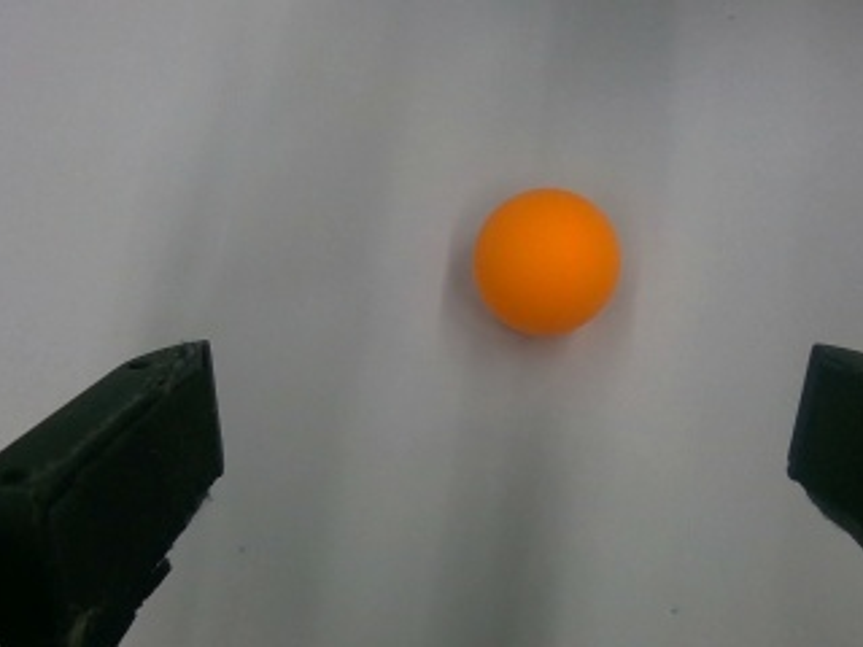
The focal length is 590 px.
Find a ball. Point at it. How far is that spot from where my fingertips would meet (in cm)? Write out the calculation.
Where the fingertips would meet: at (503, 362), depth ≈ 11.4 cm
Ball: at (546, 260), depth ≈ 14.9 cm
Forward = object depth − fingertip depth = 14.9 − 11.4 = 3.5 cm
Right of the fingertips ≈ 1.4 cm
Down from the fingertips ≈ -2.4 cm
Straight-line distance = √(forward² + right² + down²) = √(3.5² + 1.4² + (-2.4)²) = 4.5 cm
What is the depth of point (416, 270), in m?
0.190
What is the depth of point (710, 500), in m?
0.170
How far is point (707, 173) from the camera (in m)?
0.187
